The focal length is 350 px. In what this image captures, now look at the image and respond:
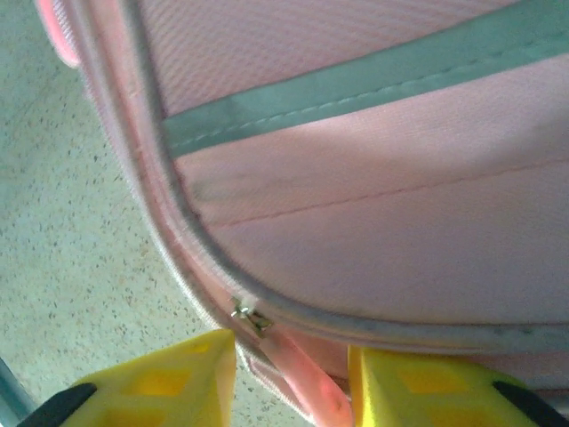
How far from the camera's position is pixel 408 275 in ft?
0.230

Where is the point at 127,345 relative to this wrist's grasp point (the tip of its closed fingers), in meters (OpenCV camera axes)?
(-0.106, 0.050, 0.136)

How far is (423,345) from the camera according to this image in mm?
69

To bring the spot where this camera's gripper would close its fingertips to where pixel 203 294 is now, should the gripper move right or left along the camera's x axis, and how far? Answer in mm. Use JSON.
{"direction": "left", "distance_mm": 21}

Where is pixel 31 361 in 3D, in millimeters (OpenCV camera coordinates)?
(-198, 113, 268)

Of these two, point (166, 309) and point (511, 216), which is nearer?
point (511, 216)

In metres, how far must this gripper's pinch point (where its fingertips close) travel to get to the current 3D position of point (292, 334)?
0.014

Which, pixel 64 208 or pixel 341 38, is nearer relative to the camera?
pixel 341 38

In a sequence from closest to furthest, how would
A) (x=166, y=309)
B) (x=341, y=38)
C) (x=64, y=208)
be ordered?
(x=341, y=38), (x=166, y=309), (x=64, y=208)

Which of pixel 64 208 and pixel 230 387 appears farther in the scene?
pixel 64 208

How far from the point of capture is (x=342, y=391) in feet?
0.252

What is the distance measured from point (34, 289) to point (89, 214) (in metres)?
0.085

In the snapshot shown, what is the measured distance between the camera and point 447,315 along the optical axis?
0.069 m

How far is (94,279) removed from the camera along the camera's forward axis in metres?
0.240

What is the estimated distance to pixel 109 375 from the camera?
0.219ft

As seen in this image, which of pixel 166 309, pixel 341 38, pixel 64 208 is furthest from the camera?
pixel 64 208

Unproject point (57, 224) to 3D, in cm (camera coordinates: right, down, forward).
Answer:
(-16.9, 0.6, 25.5)

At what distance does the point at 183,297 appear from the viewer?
21.0 centimetres

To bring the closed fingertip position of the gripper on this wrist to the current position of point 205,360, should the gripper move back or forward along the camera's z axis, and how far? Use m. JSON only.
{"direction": "back", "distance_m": 0.021}

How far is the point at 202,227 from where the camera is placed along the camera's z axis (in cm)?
7.6

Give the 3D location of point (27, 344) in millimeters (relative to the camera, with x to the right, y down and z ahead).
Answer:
(-203, 100, 270)

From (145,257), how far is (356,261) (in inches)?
7.22

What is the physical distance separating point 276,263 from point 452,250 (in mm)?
35

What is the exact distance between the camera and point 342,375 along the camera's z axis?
0.076 m

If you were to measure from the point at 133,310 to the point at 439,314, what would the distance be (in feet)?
0.682

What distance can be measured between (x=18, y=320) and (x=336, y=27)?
330 mm

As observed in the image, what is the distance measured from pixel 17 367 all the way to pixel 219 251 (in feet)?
0.998
